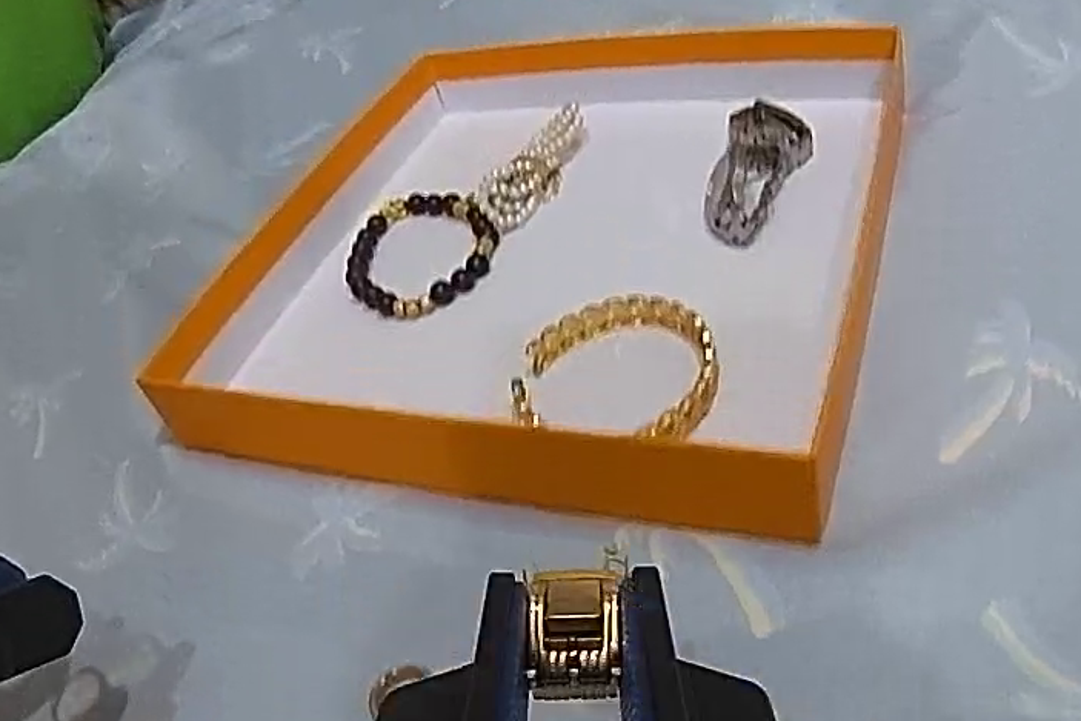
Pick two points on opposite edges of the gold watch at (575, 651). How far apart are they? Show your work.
Physical span ≈ 1.7 cm
Endpoints: (574, 568), (577, 698)
Span in the image = √((577 − 574)² + (698 − 568)²) = 130 px
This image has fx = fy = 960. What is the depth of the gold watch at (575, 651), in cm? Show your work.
Distance from the camera = focal length × physical span / span in the image = 960 × 1.7 / 130 = 12.6 cm
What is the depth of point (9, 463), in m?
0.313
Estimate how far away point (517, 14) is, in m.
0.445
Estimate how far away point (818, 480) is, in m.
0.195
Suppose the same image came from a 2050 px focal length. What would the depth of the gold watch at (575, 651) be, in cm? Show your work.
Distance from the camera = focal length × physical span / span in the image = 2050 × 1.7 / 130 = 26.8 cm
